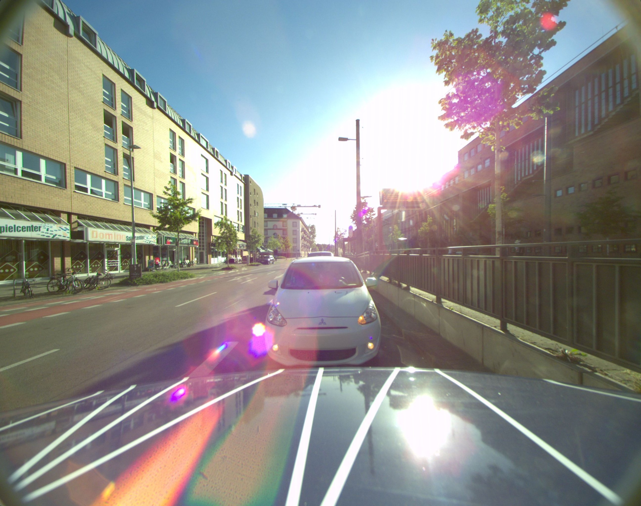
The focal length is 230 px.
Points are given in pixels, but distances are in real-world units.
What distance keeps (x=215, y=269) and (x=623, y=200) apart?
40.3 meters

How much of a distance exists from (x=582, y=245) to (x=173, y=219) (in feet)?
130

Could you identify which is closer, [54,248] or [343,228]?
[54,248]

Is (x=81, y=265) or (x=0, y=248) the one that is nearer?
(x=0, y=248)

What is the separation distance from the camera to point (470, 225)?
142 feet

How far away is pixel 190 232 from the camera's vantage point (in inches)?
1206

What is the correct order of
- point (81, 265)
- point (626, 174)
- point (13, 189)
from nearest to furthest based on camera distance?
point (13, 189)
point (81, 265)
point (626, 174)

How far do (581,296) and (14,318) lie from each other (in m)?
12.6

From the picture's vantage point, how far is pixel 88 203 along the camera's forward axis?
1674cm

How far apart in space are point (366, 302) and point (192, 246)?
3119 centimetres

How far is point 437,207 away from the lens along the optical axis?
5281cm

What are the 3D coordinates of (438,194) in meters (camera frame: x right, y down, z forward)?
(27.20, -14.06, 52.25)

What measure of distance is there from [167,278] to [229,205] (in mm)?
29087

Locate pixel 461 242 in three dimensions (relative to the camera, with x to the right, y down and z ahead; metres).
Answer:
(24.23, -2.31, 39.01)

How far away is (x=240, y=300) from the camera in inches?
333

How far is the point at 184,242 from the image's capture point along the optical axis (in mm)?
27439

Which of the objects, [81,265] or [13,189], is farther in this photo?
[81,265]

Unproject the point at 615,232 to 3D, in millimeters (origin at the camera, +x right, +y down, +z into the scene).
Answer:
(27070, -2079, 20759)

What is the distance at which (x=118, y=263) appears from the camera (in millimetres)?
20124

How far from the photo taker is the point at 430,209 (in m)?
56.1

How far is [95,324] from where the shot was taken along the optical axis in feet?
19.7

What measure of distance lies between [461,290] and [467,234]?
4159cm

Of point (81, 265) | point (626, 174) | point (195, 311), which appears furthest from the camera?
point (626, 174)
